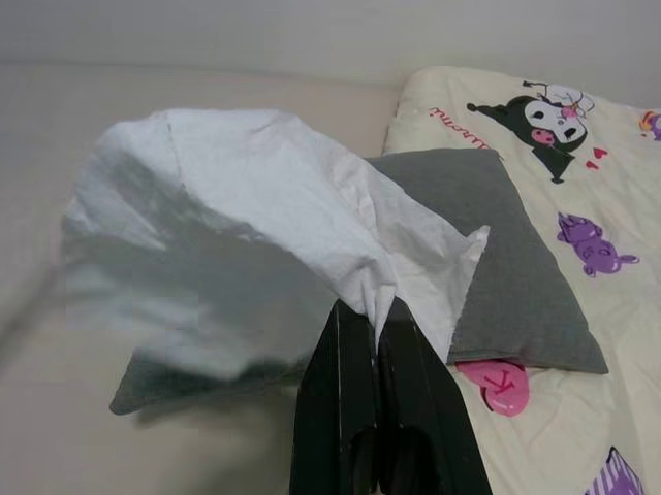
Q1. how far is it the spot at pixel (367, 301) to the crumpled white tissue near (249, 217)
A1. 3.2 centimeters.

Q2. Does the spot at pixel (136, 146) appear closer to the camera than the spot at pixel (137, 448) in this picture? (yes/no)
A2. Yes.

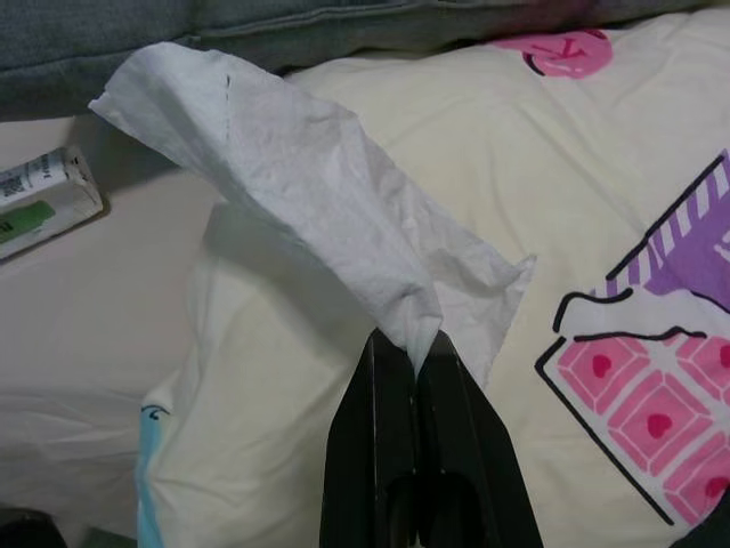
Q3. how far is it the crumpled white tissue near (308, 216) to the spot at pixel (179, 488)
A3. 13.8 centimeters.

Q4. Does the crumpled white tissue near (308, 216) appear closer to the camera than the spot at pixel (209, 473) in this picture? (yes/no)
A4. Yes.

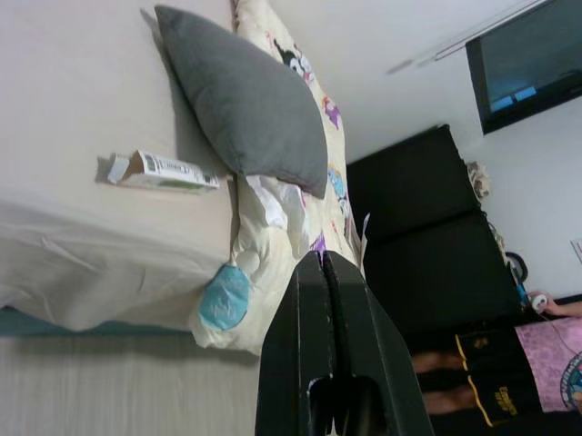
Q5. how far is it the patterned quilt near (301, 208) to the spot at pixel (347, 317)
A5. 53.5 centimeters.

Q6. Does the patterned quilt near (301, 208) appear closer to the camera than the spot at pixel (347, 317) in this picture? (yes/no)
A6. No.

